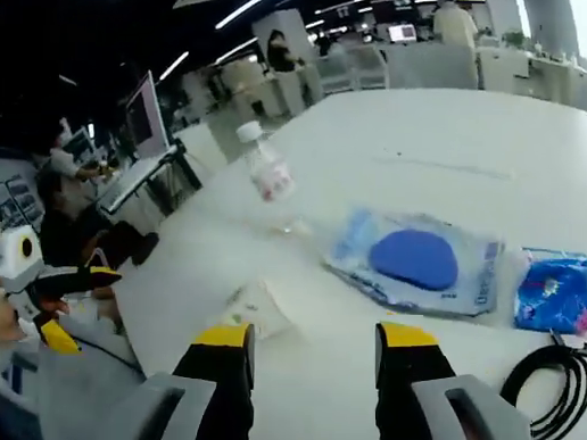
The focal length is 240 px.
Q1. Seen from the camera, which is farther off, the spot at pixel (340, 111) or the spot at pixel (469, 354)?
[A] the spot at pixel (340, 111) [B] the spot at pixel (469, 354)
A1. [A] the spot at pixel (340, 111)

Q2. How far from the spot at pixel (341, 277) is the spot at pixel (336, 74)?
[A] 19.62m [B] 5.71m [C] 10.58m [D] 3.08m
A2. [D] 3.08m

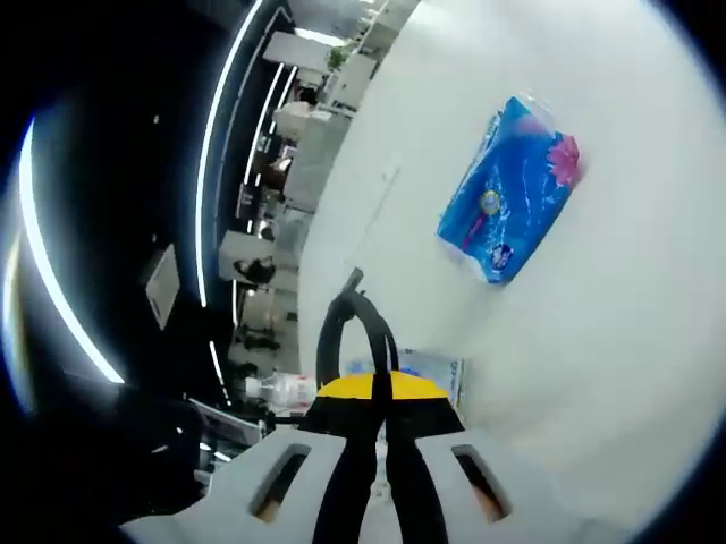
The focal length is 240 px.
Q3. Seen from the camera, which is farther off, the spot at pixel (422, 385) or the spot at pixel (523, 414)?
[A] the spot at pixel (523, 414) [B] the spot at pixel (422, 385)
A3. [A] the spot at pixel (523, 414)

Q4. How far from the spot at pixel (177, 239) is the spot at pixel (233, 383)?
[A] 3.26m [B] 4.87m [C] 7.27m [D] 2.18m
A4. [A] 3.26m

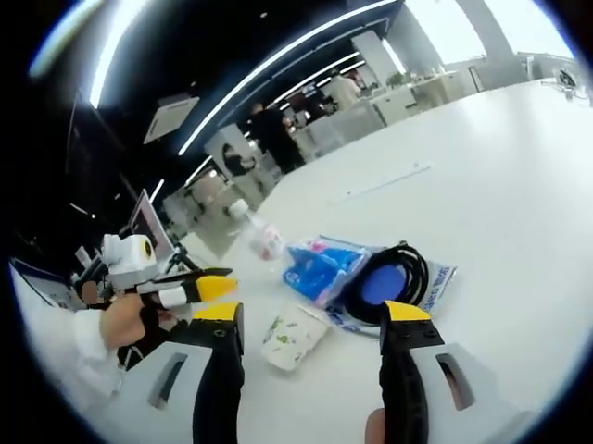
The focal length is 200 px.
Q5. Seen from the camera, which is farther off, the spot at pixel (450, 280) or the spot at pixel (292, 81)?
[A] the spot at pixel (450, 280) [B] the spot at pixel (292, 81)
A5. [B] the spot at pixel (292, 81)

Q6. How far from the spot at pixel (391, 138) is the spot at pixel (450, 280)?
[A] 0.70m [B] 1.26m
A6. [A] 0.70m

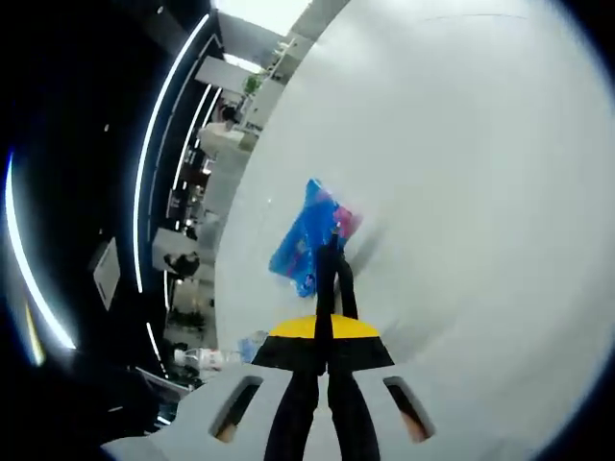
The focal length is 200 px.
Q7. Seen from the camera, which is farther off, the spot at pixel (263, 337) or the spot at pixel (315, 325)?
[A] the spot at pixel (263, 337) [B] the spot at pixel (315, 325)
A7. [A] the spot at pixel (263, 337)

Q8. How far from the spot at pixel (178, 158) is the spot at pixel (159, 121)?
[A] 0.77m [B] 1.41m
A8. [B] 1.41m

